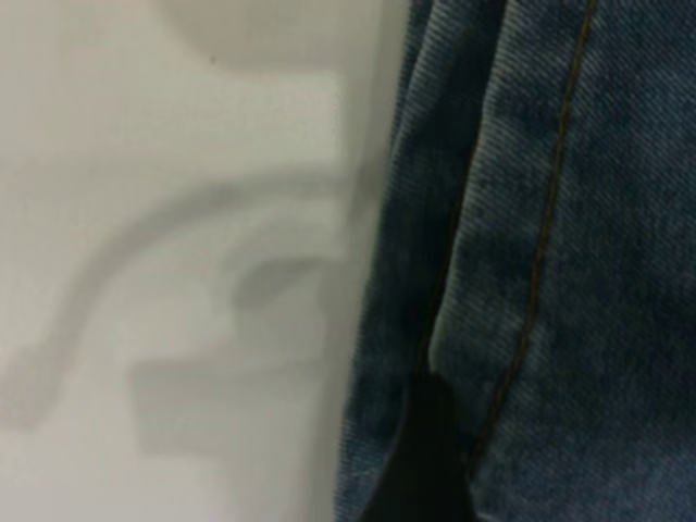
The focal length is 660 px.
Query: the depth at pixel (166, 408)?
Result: 0.14 m
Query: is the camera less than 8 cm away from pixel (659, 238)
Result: no
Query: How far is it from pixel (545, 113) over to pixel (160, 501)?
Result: 0.11 m
